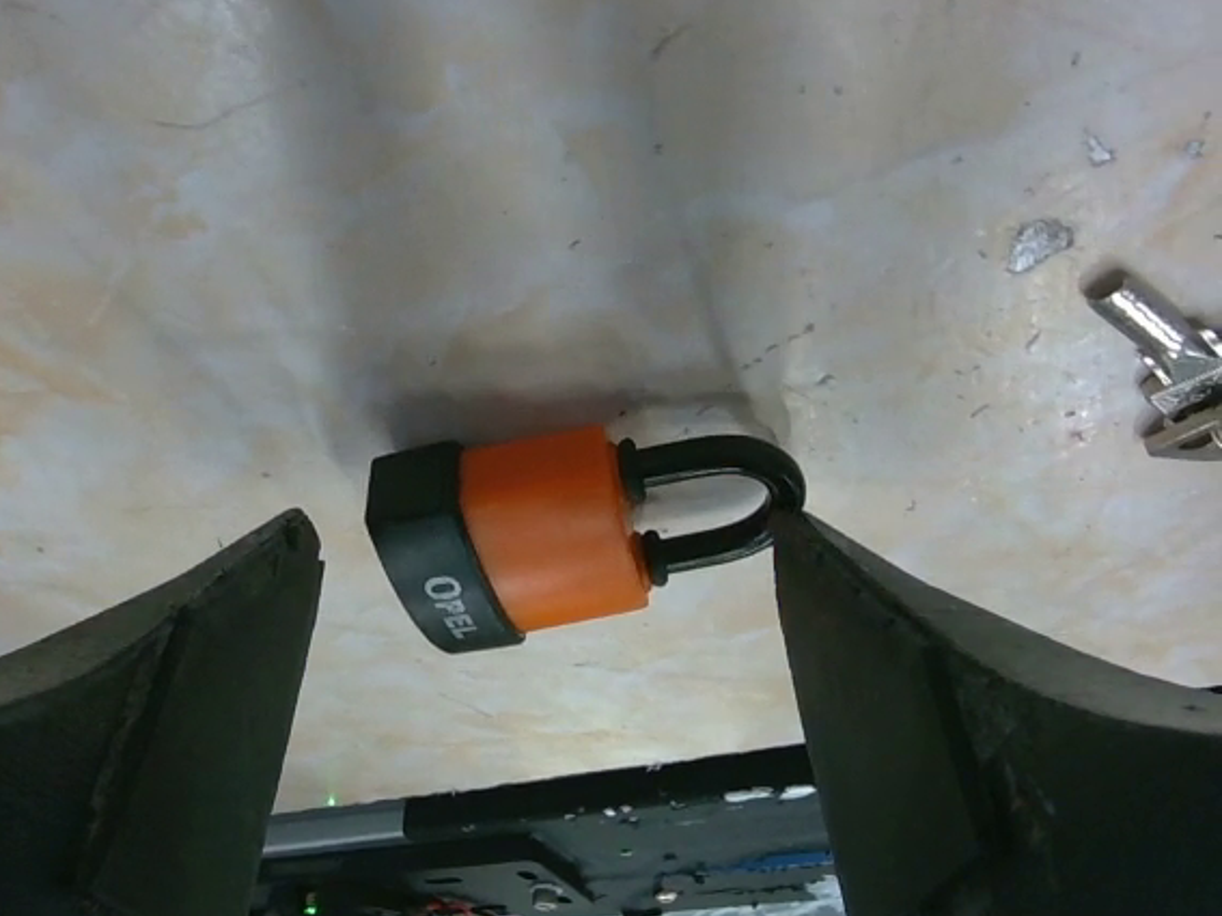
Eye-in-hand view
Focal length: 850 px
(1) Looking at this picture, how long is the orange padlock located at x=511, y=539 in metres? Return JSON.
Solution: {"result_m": 0.073}
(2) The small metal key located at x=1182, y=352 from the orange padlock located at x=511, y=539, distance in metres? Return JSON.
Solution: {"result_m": 0.107}
